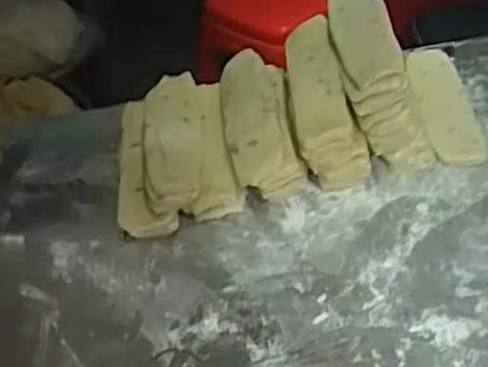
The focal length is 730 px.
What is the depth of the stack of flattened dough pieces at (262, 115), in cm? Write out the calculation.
Edge pixels: (240, 51), (275, 198)
Physical span ≈ 16.4 cm
Span in pixels = √((275 − 240)² + (198 − 51)²) = 151 px
Depth = focal length × physical span / span in pixels = 730 × 16.4 / 151 = 79.3 cm
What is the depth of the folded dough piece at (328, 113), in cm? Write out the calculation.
Edge pixels: (294, 28), (345, 188)
Physical span ≈ 18.1 cm
Span in pixels = √((345 − 294)² + (188 − 28)²) = 168 px
Depth = focal length × physical span / span in pixels = 730 × 18.1 / 168 = 78.6 cm
